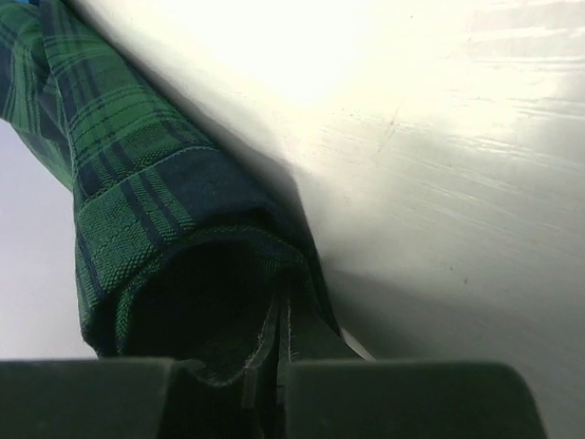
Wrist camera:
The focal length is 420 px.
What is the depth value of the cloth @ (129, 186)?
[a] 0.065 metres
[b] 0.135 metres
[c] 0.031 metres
b
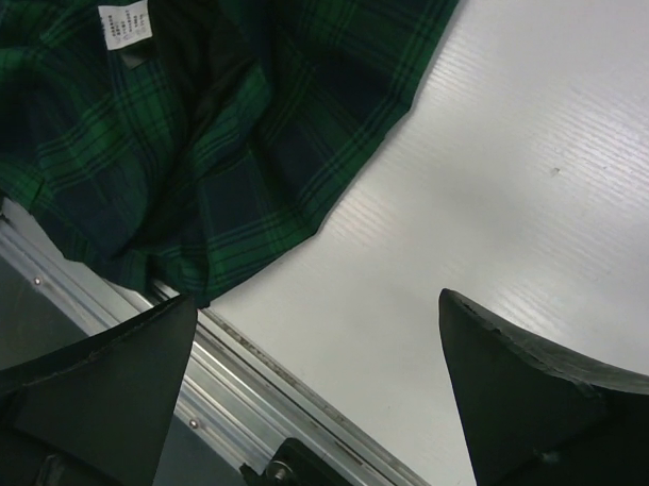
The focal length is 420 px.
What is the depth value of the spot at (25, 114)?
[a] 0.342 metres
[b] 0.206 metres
a
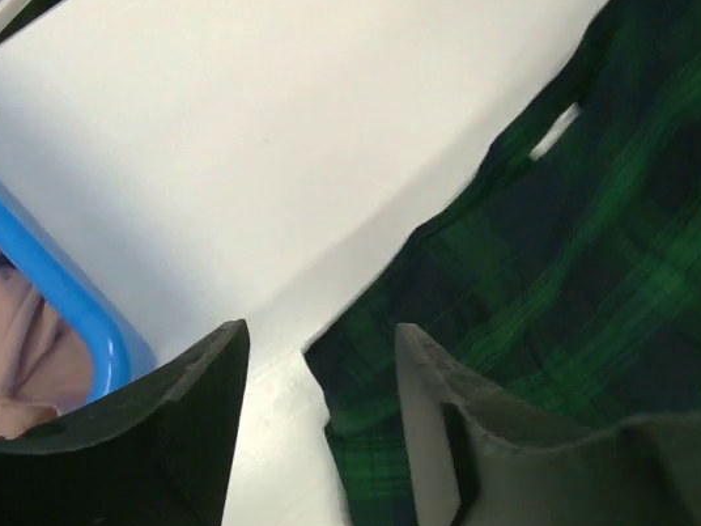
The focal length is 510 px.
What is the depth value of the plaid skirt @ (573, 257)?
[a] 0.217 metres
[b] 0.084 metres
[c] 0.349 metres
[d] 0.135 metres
c
